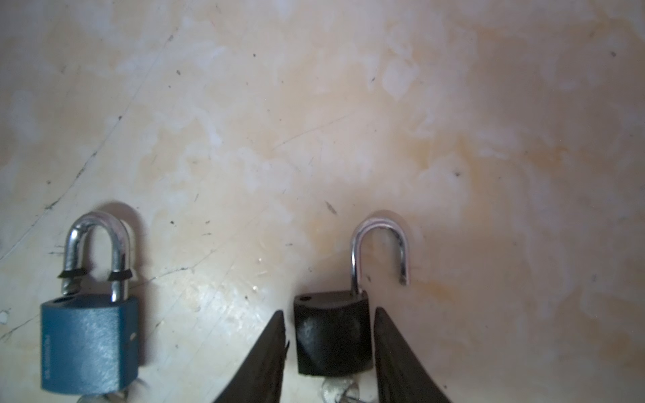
To bring the silver shackle at (x=373, y=223) to the blue padlock at (x=90, y=323), is the motion to the right or to the left in the image?
(A) right
(B) left
B
I need the small black padlock at (x=330, y=315) at the blue padlock at (x=90, y=323). Do I move it left or right in the picture?
(A) right
(B) left
B
From what you can see on screen, is the blue padlock at (x=90, y=323) up or down from the silver shackle at (x=373, y=223)?
(A) up
(B) down
B
Which way, up or down in the image, would the silver shackle at (x=373, y=223) have to slide to end up at the small black padlock at (x=330, y=315)?
(A) down
(B) up
A
